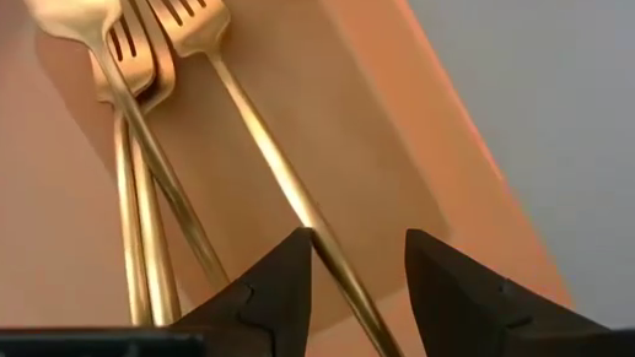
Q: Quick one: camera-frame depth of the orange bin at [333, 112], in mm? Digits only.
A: 150
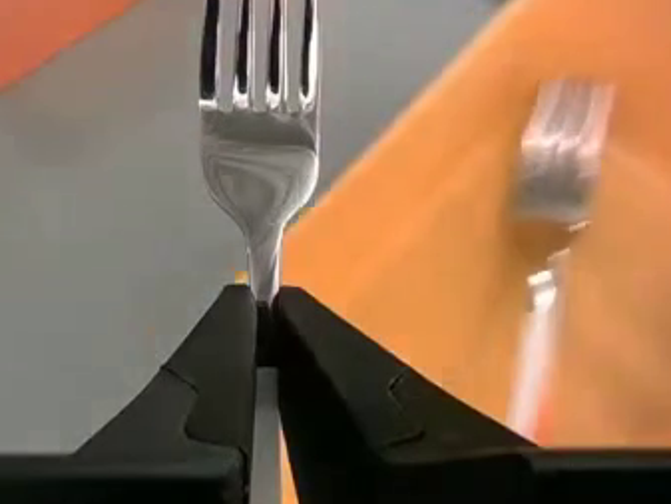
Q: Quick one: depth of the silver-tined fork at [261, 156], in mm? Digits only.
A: 113
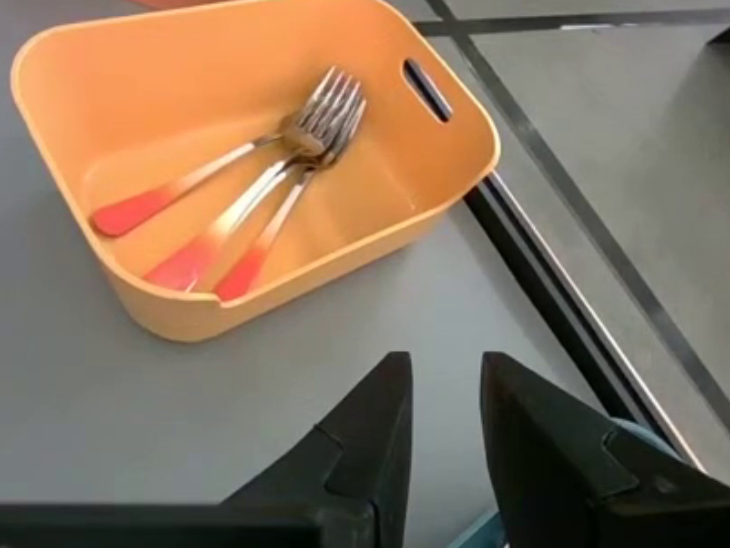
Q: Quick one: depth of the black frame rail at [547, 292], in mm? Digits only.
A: 359
